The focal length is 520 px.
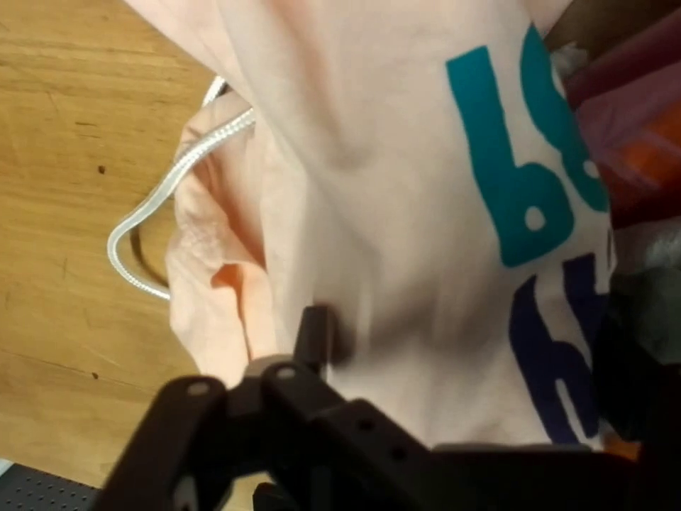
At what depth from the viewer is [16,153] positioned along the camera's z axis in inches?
11.27

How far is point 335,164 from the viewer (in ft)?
0.49

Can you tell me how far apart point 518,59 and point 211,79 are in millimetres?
143

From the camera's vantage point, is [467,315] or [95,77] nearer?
[467,315]

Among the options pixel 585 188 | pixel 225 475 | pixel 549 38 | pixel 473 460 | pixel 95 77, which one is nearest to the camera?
pixel 473 460

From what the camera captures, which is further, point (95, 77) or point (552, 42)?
point (95, 77)

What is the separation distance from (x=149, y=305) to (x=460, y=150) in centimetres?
24.0

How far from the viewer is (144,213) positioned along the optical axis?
0.28 m

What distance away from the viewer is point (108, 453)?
0.42m

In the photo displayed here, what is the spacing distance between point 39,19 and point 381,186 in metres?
0.20

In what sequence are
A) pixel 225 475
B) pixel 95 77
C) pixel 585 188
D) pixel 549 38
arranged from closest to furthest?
pixel 225 475, pixel 585 188, pixel 549 38, pixel 95 77

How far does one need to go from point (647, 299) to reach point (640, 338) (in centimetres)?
1.3

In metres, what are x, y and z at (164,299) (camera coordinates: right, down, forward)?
(-0.104, 0.026, 0.312)

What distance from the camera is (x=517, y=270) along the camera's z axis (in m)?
0.14

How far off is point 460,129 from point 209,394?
0.09 m

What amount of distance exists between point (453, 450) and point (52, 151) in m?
0.27

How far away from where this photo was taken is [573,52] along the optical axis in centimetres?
17.8

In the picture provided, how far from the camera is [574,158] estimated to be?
136 mm

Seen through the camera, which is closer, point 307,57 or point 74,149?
point 307,57

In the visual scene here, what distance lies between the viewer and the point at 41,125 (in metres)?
0.27

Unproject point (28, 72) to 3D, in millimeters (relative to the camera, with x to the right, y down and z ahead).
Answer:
(-151, -89, 257)

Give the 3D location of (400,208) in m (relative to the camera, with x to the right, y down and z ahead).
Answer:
(0.017, -0.013, 0.143)

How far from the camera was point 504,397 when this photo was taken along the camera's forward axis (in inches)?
5.51
